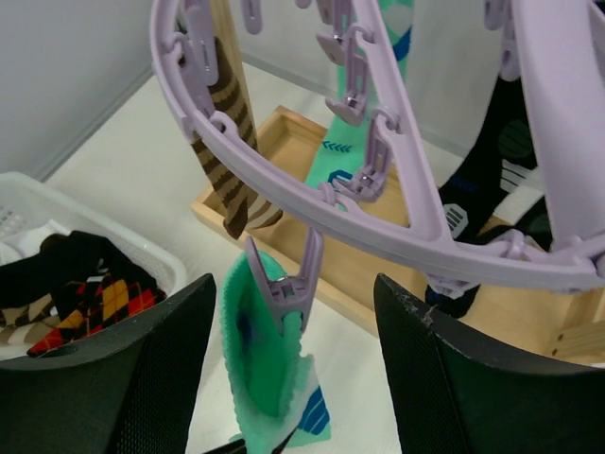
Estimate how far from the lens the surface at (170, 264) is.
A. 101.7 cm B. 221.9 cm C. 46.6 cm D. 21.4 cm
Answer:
C. 46.6 cm
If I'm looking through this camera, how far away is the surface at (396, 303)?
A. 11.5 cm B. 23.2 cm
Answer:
A. 11.5 cm
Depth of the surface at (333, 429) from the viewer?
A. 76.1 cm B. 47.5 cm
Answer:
B. 47.5 cm
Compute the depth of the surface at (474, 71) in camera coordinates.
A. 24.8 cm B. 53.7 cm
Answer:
B. 53.7 cm
